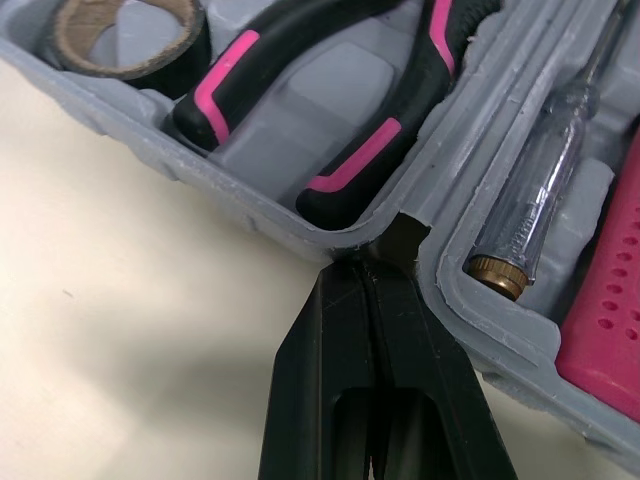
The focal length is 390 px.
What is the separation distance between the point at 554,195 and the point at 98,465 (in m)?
0.129

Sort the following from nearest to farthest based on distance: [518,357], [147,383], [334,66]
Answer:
[518,357]
[147,383]
[334,66]

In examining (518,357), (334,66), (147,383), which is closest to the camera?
(518,357)

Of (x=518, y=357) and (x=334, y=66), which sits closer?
(x=518, y=357)

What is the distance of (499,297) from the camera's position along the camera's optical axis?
80 mm

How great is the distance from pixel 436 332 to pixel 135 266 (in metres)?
0.085

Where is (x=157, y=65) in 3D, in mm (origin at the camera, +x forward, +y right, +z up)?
(104, -44, 46)

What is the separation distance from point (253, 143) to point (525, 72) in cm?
7.5

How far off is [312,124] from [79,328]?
0.086 metres

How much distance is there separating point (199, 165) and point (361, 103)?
0.059 metres

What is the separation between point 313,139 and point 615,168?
8.7 cm

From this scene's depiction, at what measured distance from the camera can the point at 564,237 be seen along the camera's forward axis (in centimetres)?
9.9

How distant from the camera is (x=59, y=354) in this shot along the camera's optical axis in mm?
101

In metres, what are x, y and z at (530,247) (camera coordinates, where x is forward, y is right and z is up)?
(0.090, 0.048, -0.002)

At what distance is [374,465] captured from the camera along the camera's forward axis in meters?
0.062

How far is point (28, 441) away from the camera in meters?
0.094

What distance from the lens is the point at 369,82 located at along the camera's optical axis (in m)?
0.122

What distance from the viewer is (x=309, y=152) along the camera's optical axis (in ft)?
0.374

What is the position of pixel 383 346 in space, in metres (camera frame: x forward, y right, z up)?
(0.060, 0.009, -0.017)

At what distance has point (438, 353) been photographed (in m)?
0.060

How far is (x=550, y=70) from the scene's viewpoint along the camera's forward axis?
104 millimetres

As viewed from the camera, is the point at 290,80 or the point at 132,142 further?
the point at 290,80

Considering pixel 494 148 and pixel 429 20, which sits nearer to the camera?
pixel 494 148
